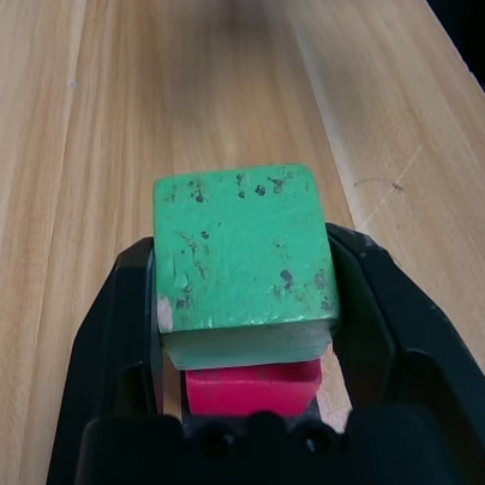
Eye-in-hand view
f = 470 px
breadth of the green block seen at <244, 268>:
4 centimeters.
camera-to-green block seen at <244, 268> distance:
10 centimeters.
